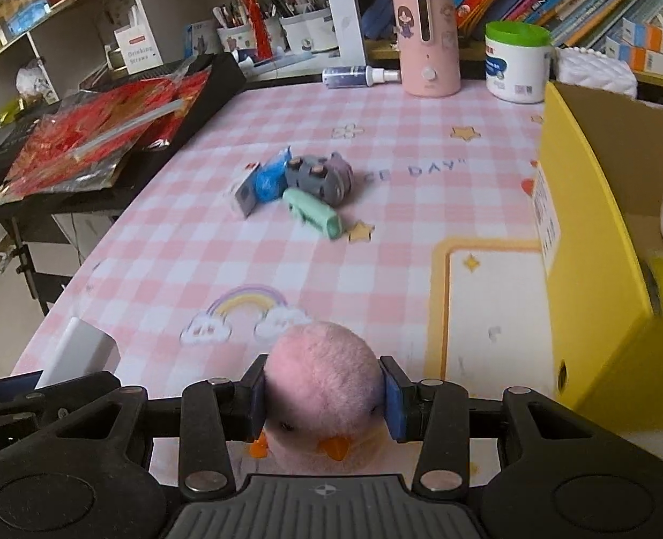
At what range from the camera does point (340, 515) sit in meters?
0.05

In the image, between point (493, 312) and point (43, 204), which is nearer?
point (493, 312)

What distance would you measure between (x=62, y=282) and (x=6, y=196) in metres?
0.61

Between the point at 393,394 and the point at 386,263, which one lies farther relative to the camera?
the point at 386,263

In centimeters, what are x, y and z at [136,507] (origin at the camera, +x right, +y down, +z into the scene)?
(-2.8, 3.5, 4.6)

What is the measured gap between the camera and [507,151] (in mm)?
403

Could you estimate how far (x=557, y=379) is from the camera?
0.21 meters

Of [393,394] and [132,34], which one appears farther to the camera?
[132,34]

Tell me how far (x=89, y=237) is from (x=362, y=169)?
1.24 m

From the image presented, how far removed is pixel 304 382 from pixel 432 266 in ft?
0.71

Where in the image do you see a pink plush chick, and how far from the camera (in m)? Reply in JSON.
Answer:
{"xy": [321, 385], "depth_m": 0.112}

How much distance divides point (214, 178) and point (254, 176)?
94mm

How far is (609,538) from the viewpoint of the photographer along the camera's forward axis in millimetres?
37

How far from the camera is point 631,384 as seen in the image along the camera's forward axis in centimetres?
14.2

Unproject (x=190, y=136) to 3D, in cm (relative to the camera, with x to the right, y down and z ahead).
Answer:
(-21.4, -20.2, 56.0)

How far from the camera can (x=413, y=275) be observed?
30.4cm

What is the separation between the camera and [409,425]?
9.7 centimetres

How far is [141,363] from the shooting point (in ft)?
0.94
